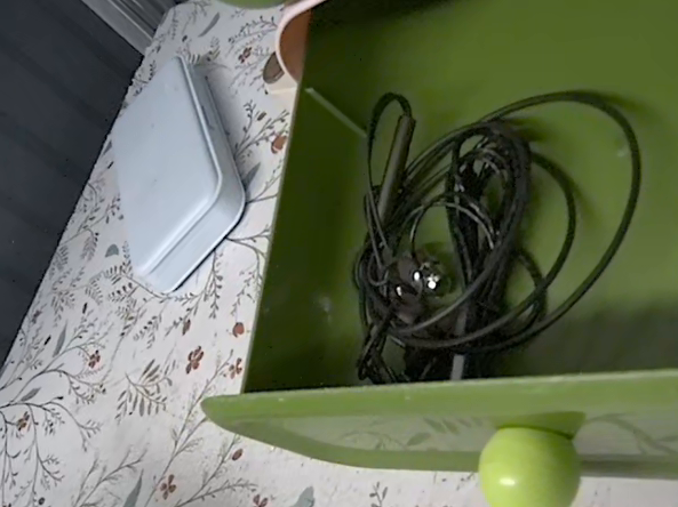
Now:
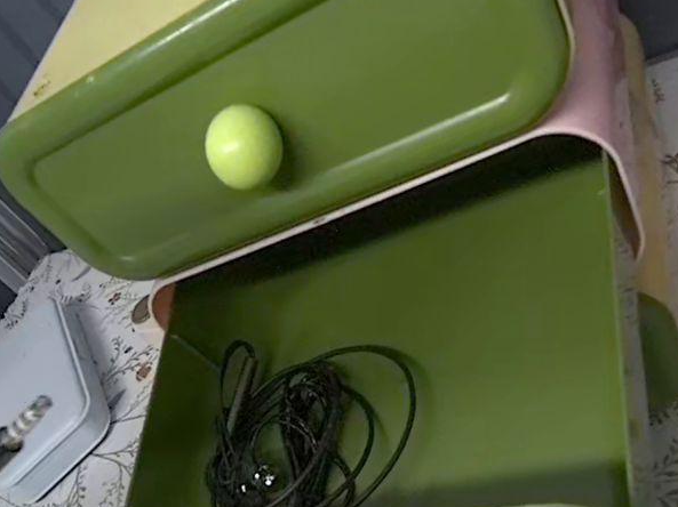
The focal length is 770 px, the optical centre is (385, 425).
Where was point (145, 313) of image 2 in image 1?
[277, 66]
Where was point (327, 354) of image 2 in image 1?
[513, 107]
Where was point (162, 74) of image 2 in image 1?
out of view
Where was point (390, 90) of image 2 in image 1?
out of view
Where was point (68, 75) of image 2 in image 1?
out of view
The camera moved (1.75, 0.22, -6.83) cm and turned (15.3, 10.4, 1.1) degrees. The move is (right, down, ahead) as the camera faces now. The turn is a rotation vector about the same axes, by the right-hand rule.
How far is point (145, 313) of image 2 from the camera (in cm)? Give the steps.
Same point in image 1: (277, 66)
Lens distortion: small, but non-square pixels can throw off triangulation
Estimated depth ~ 62.7 cm
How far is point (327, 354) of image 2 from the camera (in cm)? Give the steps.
Same point in image 1: (513, 107)
Lens distortion: small, but non-square pixels can throw off triangulation
Estimated depth ~ 33.4 cm
